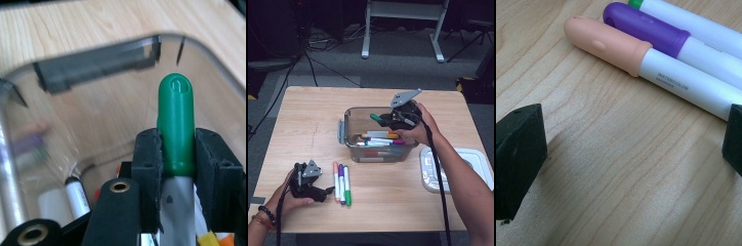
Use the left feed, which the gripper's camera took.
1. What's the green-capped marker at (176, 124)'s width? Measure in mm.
18 millimeters
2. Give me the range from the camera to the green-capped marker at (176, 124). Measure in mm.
115 millimeters
